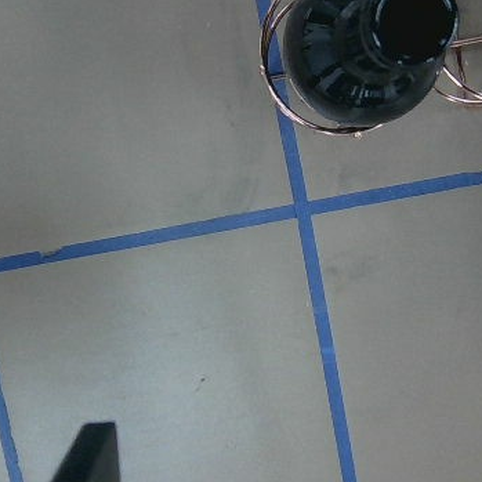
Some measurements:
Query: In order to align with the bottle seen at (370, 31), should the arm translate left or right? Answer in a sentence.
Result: To bring the tool in line with the bottle seen at (370, 31), nudge it right.
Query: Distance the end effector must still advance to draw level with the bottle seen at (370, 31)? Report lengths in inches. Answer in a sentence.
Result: The remaining forward travel before the fingers are even with the bottle seen at (370, 31) is 1.4 inches.
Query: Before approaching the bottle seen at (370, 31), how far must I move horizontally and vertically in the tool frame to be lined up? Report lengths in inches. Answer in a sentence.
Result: The in-plane displacement from the gripper axis to the bottle seen at (370, 31) amounts to 0.8 inches right and 4.1 inches up.
